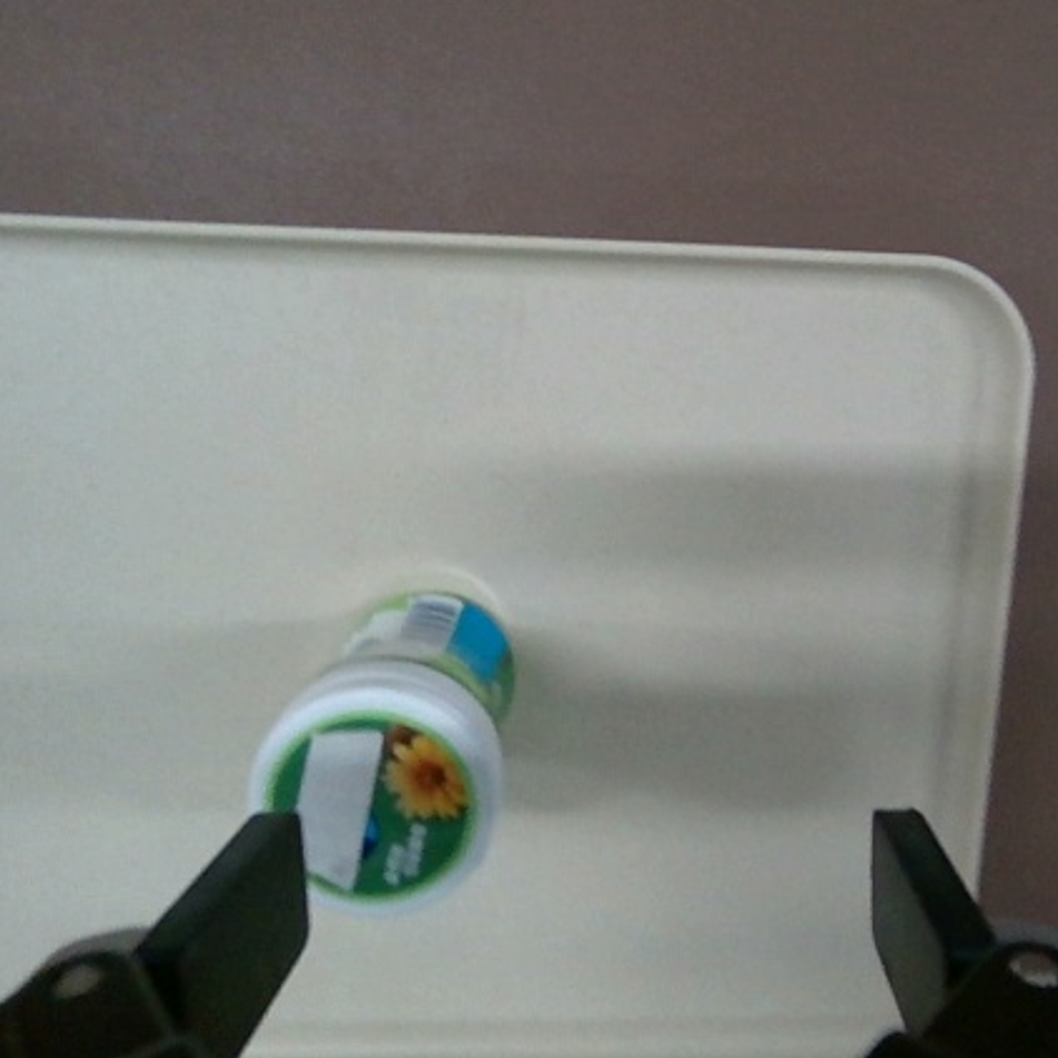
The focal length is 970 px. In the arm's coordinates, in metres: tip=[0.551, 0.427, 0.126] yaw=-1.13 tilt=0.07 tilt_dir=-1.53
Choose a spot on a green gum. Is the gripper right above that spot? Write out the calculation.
Green gum: at (379, 783)
Spot straight below the gripper: (595, 590)
Offset right in the picture ≈ -0.048 m
Offset up in the picture ≈ -0.019 m
Picture right, in the arm's axes = (cos(yaw), sin(yaw)) = (cos(-1.13), sin(-1.13)) = (0.427, -0.904)
Picture up, in the arm's axes = (-sin(yaw), cos(yaw)) = (0.904, 0.427)
Move = offset right × picture right + offset up × picture up = -0.048 × (0.427, -0.904) + (-0.019) × (0.904, 0.427) = (-0.038, 0.035) m
New position = tip + move = (0.551, 0.427) + (-0.038, 0.035) = (0.513, 0.462) m
Length of the move = √((-0.038)² + 0.035²) = 0.052 m
Lined up (within 0.02 m)? 0.052 ≥ 0.02, so no
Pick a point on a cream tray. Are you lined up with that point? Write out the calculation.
Cream tray: at (89, 437)
Spot straight below the gripper: (595, 590)
Offset right in the picture ≈ -0.144 m
Offset up in the picture ≈ 0.051 m
Picture right, in the arm's axes = (cos(yaw), sin(yaw)) = (cos(-1.13), sin(-1.13)) = (0.427, -0.904)
Picture up, in the arm's axes = (-sin(yaw), cos(yaw)) = (0.904, 0.427)
Move = offset right × picture right + offset up × picture up = -0.144 × (0.427, -0.904) + 0.051 × (0.904, 0.427) = (-0.015, 0.152) m
New position = tip + move = (0.551, 0.427) + (-0.015, 0.152) = (0.536, 0.579) m
Length of the move = √((-0.015)² + 0.152²) = 0.153 m
Lined up (within 0.02 m)? 0.153 ≥ 0.02, so no
